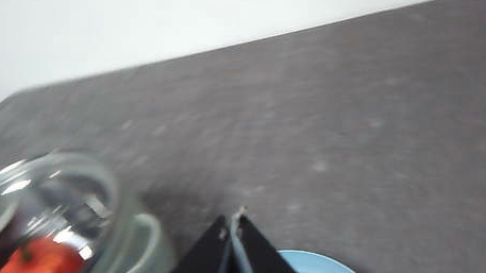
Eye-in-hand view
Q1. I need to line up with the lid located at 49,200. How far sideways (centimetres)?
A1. left 19.1 cm

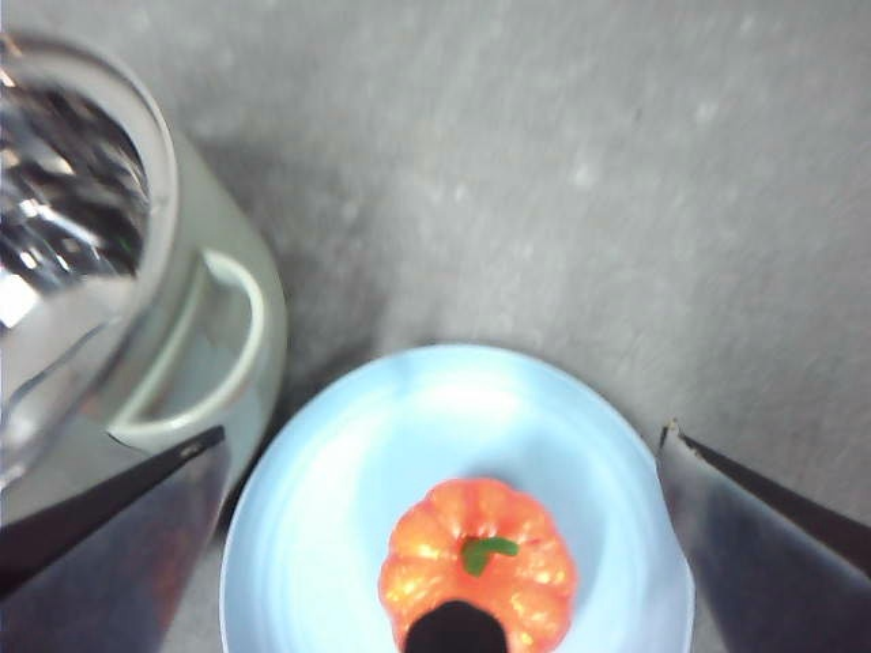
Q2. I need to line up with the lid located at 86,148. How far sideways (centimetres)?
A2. left 16.6 cm

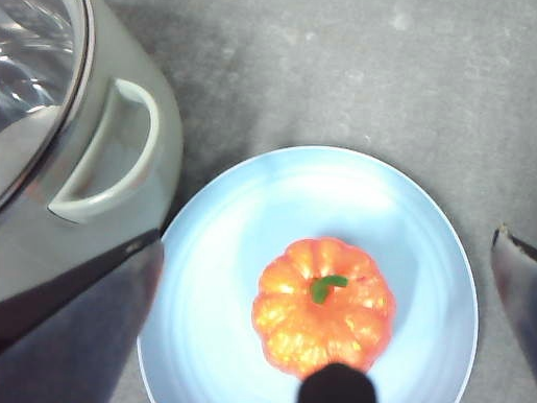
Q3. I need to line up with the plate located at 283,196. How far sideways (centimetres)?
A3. left 3.1 cm

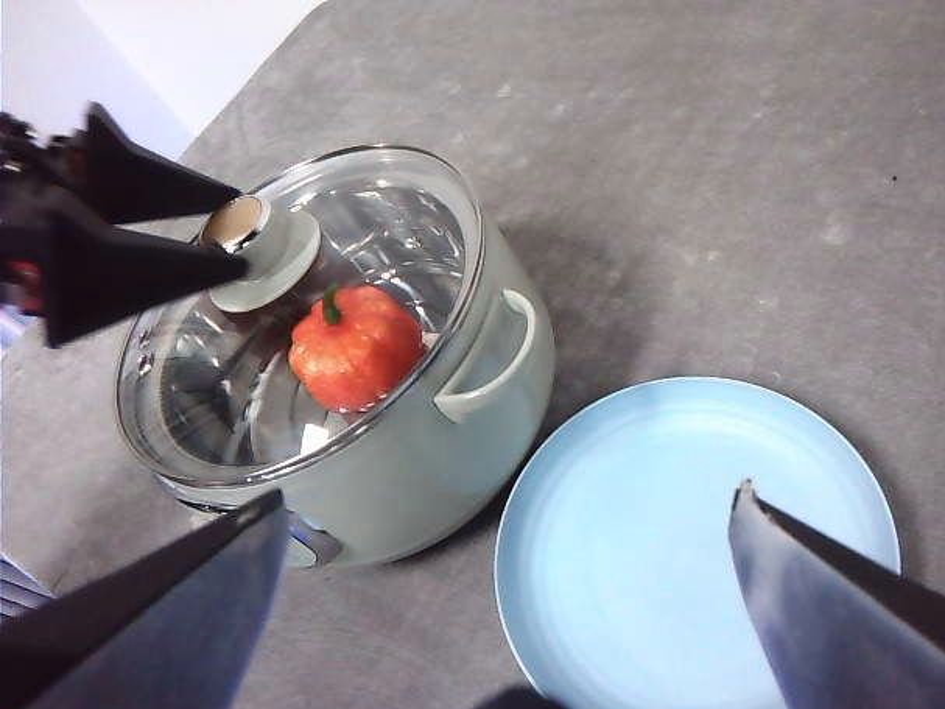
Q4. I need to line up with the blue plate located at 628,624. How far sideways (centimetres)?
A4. right 6.1 cm

